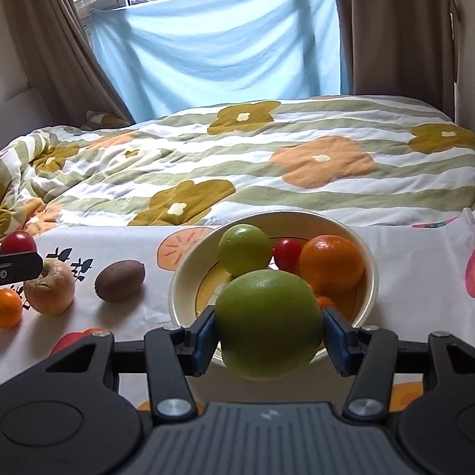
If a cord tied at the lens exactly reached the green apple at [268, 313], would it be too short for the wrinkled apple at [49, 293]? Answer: Yes
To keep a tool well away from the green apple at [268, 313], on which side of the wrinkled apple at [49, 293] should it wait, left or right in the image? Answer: Left
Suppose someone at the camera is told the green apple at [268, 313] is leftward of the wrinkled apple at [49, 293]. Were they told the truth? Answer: No
